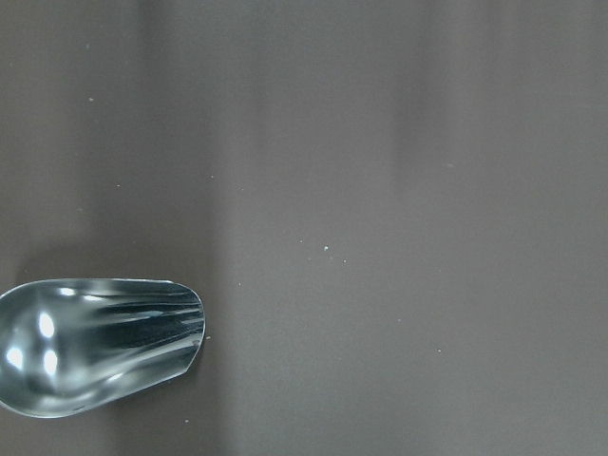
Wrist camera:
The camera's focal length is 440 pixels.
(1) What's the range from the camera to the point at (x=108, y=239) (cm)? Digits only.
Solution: 33.0
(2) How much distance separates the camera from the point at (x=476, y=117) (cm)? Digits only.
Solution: 32.5
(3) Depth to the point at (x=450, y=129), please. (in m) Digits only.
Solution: 0.325
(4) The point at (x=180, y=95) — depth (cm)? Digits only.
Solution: 31.8
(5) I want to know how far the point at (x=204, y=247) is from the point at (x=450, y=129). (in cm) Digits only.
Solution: 20.4
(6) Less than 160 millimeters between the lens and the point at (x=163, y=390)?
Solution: No.
